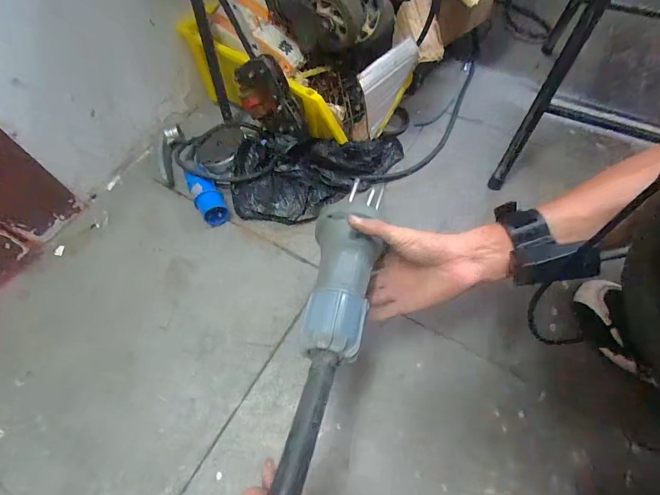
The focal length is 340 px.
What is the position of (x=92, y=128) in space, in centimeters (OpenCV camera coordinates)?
(-41.0, -20.5, 59.0)

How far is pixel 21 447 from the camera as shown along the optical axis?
1.448ft

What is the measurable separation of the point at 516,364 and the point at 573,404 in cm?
7.7

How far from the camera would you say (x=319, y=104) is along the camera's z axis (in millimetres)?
547

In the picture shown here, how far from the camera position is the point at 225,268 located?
55.9 cm

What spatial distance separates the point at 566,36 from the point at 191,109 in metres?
0.813

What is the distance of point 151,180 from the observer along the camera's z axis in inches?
25.46

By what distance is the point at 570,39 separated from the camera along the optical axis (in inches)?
28.48

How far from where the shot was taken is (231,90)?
65.3cm

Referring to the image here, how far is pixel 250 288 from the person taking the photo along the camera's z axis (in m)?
0.546

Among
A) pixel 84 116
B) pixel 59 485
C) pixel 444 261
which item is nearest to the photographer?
pixel 444 261

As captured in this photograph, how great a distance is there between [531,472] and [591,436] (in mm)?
88

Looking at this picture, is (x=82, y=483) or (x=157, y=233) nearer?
(x=82, y=483)

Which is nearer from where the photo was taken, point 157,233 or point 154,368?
point 154,368

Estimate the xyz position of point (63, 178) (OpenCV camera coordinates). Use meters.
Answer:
(-0.453, -0.118, 0.581)

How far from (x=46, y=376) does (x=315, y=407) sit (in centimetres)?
43.0

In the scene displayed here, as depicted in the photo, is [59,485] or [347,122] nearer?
[59,485]

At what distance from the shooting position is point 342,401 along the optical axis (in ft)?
1.505

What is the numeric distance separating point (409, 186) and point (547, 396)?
0.396 meters

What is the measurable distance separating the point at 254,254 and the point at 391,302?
266mm

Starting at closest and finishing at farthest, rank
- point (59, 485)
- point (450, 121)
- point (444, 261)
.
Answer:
point (444, 261), point (59, 485), point (450, 121)

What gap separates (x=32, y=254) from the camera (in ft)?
1.841

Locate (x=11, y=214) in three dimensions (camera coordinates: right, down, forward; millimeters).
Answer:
(-496, -51, 532)
